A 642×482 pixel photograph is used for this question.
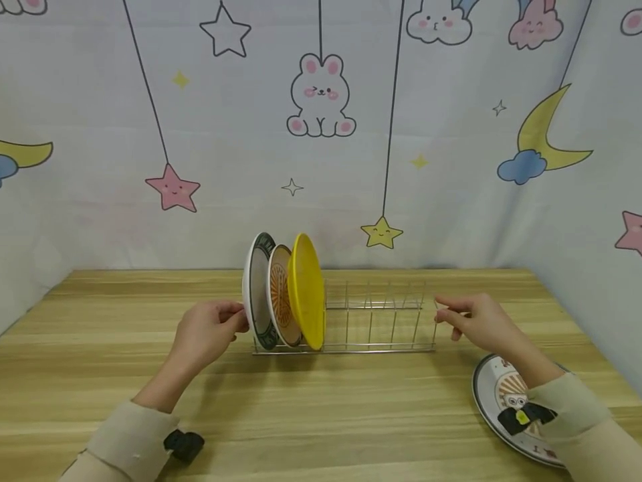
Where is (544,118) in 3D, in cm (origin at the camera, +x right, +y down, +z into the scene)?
(39.3, -23.9, 53.9)

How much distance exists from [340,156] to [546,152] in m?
0.394

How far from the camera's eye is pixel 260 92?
538mm

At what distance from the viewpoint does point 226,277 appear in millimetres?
695

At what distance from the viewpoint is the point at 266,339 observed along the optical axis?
0.508 meters

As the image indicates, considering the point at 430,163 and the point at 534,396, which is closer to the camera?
the point at 534,396

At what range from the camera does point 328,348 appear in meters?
0.538

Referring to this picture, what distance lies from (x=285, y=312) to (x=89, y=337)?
1.116 feet

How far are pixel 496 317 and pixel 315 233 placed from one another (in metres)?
0.389

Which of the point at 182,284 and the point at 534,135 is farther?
the point at 182,284

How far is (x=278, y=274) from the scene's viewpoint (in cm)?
53.3

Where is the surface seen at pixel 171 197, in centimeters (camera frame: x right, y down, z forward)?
(-27.6, -8.9, 64.3)

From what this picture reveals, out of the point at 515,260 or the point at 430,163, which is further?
the point at 515,260

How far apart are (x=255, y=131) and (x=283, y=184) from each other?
0.113 meters

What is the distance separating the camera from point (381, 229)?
0.683 metres

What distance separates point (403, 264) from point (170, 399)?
516mm

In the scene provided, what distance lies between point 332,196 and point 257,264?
0.211 m

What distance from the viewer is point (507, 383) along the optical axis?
1.548 feet

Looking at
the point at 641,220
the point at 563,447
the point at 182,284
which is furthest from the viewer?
the point at 182,284

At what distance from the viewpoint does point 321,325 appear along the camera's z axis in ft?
1.764

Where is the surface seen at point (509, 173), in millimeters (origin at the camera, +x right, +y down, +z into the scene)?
(361, -143, 592)

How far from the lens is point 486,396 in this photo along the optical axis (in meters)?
0.448

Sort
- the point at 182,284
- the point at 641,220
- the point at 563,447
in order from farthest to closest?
1. the point at 182,284
2. the point at 641,220
3. the point at 563,447
